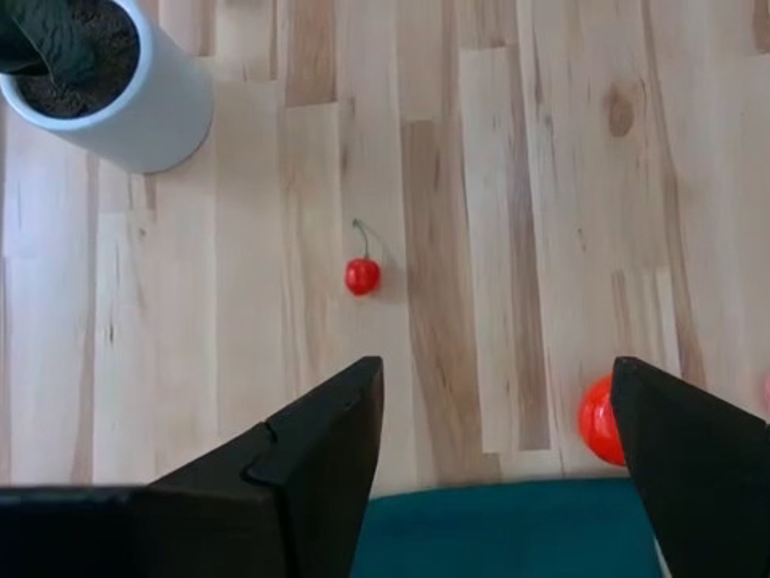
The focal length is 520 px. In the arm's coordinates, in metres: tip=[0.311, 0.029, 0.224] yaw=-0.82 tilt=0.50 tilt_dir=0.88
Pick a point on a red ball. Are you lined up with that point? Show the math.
Red ball: at (597, 426)
Going straight down, the gripper lands at: (502, 374)
Gap right in the image ≈ 0.056 m
Gap up in the image ≈ -0.031 m
Image right, in the arm's axes = (cos(yaw), sin(yaw)) = (cos(-0.82), sin(-0.82)) = (0.682, -0.731)
Image up, in the arm's axes = (-sin(yaw), cos(yaw)) = (0.731, 0.682)
Move = gap right * image right + gap up * image up = 0.056 * (0.682, -0.731) + (-0.031) * (0.731, 0.682) = (0.016, -0.062) m
Goal = tip + move = (0.311, 0.029) + (0.016, -0.062) = (0.327, -0.033) m
Distance to move = sqrt(0.016^2 + (-0.062)^2) = 0.064 m
Lined up (within 0.02 m)? 0.064 >= 0.02, so no
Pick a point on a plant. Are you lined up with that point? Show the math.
Plant: at (13, 37)
Going straight down, the gripper lands at: (502, 374)
Gap right in the image ≈ -0.233 m
Gap up in the image ≈ 0.163 m
Image right, in the arm's axes = (cos(yaw), sin(yaw)) = (cos(-0.82), sin(-0.82)) = (0.682, -0.731)
Image up, in the arm's axes = (-sin(yaw), cos(yaw)) = (0.731, 0.682)
Move = gap right * image right + gap up * image up = -0.233 * (0.682, -0.731) + 0.163 * (0.731, 0.682) = (-0.040, 0.281) m
Goal = tip + move = (0.311, 0.029) + (-0.040, 0.281) = (0.271, 0.310) m
Distance to move = sqrt((-0.040)^2 + 0.281^2) = 0.284 m
Lined up (within 0.02 m)? 0.284 >= 0.02, so no
